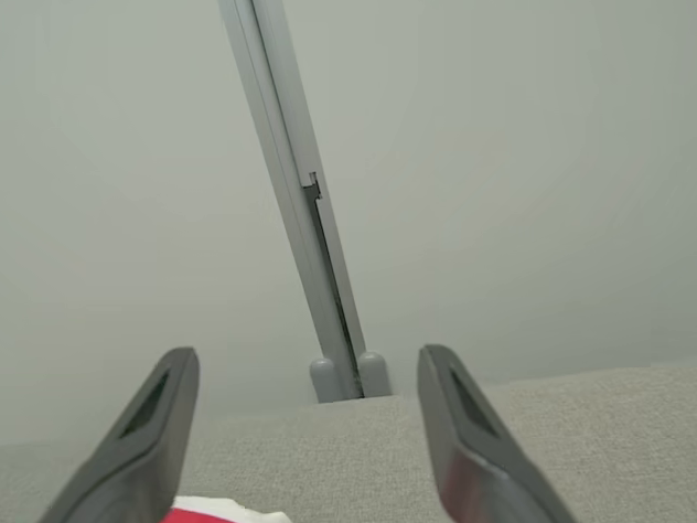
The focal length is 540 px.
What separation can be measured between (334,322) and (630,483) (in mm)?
502

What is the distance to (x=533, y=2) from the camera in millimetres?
602

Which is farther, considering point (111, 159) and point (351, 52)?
point (111, 159)

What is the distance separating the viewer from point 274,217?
0.712 meters

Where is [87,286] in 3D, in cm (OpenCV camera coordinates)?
(-38.7, 3.6, 77.4)

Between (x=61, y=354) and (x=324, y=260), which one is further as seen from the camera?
(x=61, y=354)

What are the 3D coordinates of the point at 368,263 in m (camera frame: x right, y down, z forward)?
(0.025, 0.003, 0.719)

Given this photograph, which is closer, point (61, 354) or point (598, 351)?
point (598, 351)

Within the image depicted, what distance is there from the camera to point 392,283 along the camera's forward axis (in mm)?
724

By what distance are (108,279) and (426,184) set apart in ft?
1.528

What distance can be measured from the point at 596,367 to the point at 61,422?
840mm

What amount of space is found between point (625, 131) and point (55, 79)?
679 millimetres

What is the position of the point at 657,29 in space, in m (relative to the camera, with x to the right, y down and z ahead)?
(0.313, -0.235, 0.600)

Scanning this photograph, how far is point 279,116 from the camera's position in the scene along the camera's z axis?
26.49 inches

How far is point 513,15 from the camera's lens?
60.8 cm

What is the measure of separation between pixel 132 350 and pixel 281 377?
0.236 m

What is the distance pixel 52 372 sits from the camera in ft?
2.744

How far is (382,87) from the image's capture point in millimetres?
645

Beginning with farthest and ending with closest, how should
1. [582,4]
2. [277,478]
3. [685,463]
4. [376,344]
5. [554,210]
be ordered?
[376,344], [554,210], [582,4], [277,478], [685,463]

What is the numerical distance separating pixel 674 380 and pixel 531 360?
361 mm

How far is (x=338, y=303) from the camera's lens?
30.01 inches

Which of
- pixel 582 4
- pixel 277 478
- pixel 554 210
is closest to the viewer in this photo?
pixel 277 478

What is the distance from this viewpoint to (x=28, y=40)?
2.178ft
